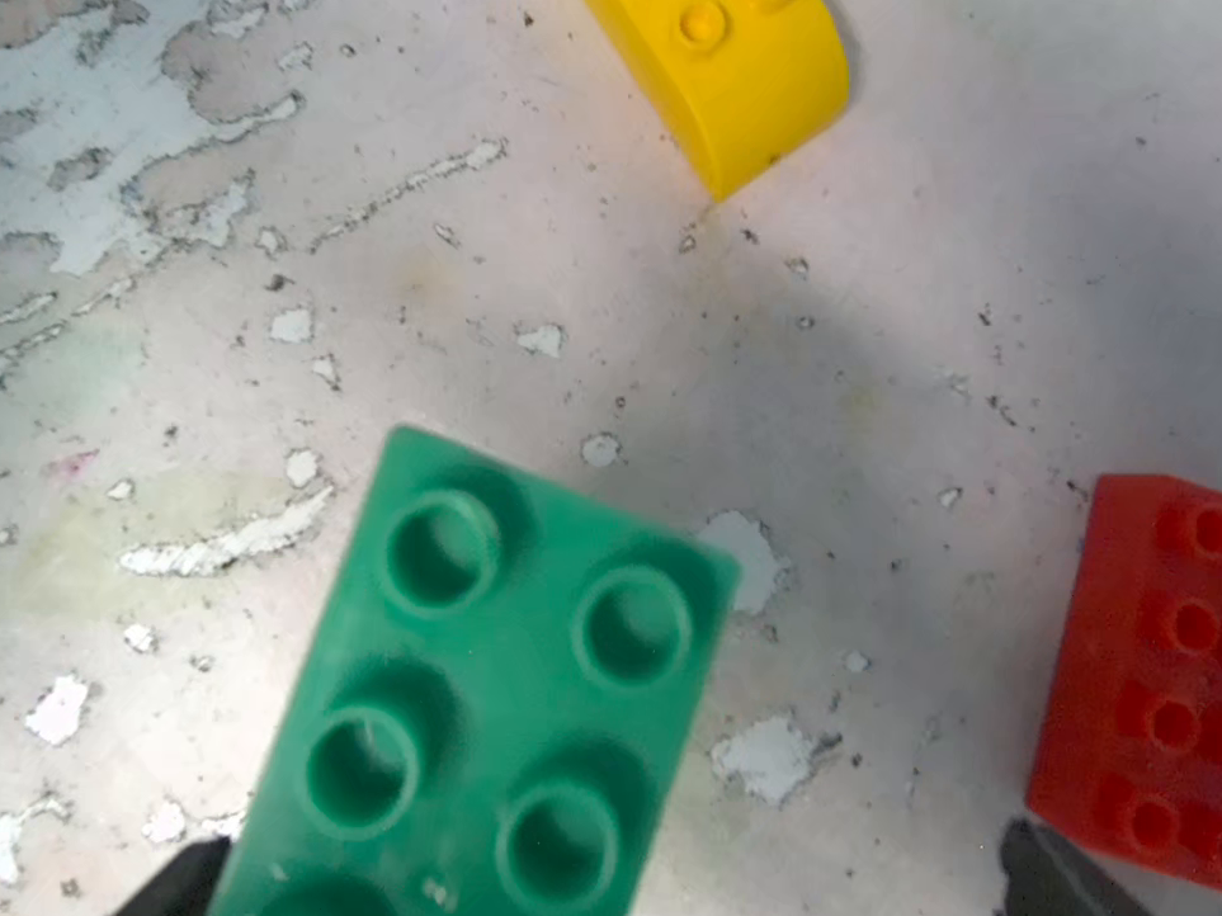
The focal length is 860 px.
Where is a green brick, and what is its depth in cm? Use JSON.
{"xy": [430, 876], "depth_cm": 6.7}
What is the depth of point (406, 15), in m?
0.177
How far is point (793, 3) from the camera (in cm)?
16.3
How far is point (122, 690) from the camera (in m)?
0.160
